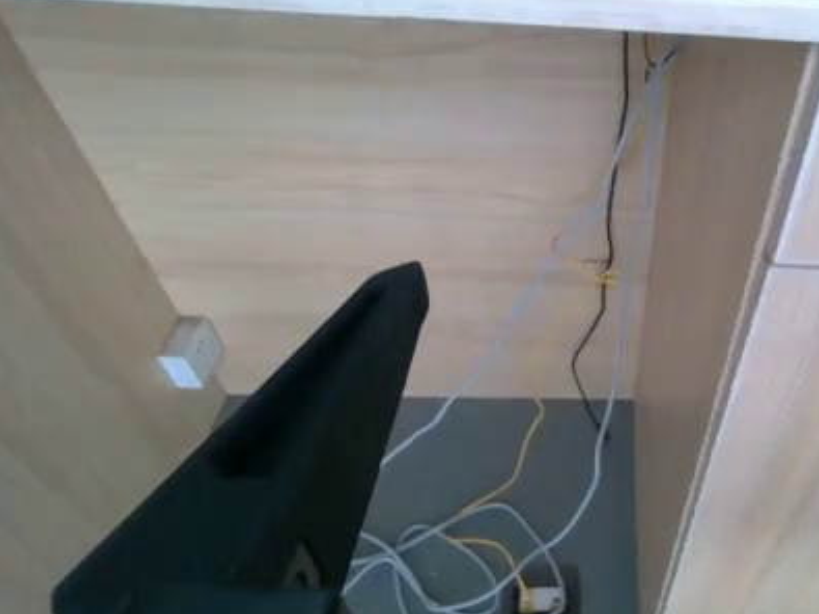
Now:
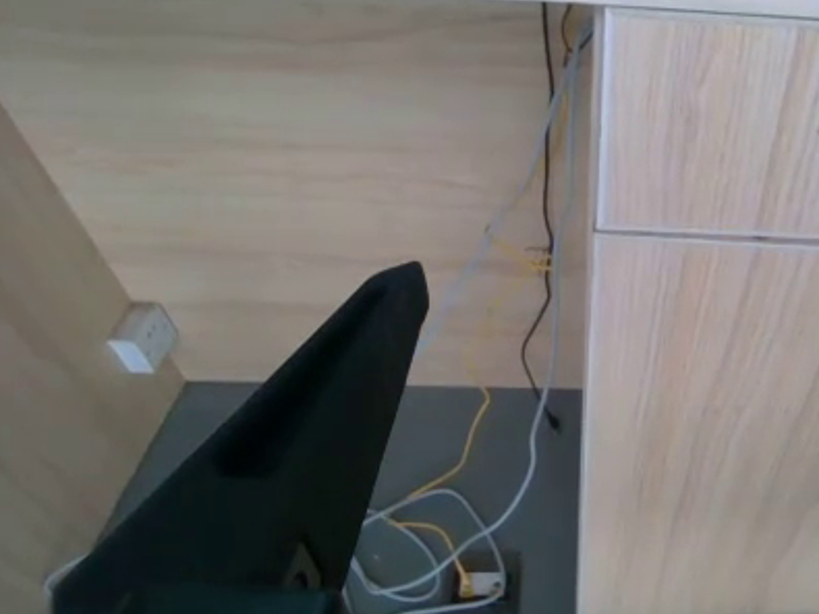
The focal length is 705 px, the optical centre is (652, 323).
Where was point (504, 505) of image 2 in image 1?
[564, 520]
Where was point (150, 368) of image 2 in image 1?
[198, 383]
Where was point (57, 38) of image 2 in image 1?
[126, 54]
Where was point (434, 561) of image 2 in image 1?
[493, 577]
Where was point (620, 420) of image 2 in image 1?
[749, 445]
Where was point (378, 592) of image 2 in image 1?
[438, 609]
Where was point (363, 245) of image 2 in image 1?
[419, 259]
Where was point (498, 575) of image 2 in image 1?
[557, 590]
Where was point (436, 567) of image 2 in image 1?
[496, 584]
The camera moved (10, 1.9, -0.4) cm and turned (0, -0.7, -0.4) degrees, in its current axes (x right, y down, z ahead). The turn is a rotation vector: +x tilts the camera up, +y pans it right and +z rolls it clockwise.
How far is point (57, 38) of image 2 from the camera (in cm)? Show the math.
In image 1: (126, 54)
Lens distortion: too large to triangulate
Depth ≈ 80.2 cm
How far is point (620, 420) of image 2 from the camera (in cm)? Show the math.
In image 1: (749, 445)
Lens distortion: small
Corrected for the turn = (749, 445) rotated by (0, 0.7, 0.4) degrees = (757, 446)
Parallax in x = 757 - 620 = 137 px
Pixels from centre = 757 - 652 = 105 px
Depth = (focal length * move right - pixels from centre * move ahead) / parallax = (705 * 10 - 105 * (-0.4)) / 137 = (7050 - (-42)) / 137 = 7092 / 137 = 51.8 cm
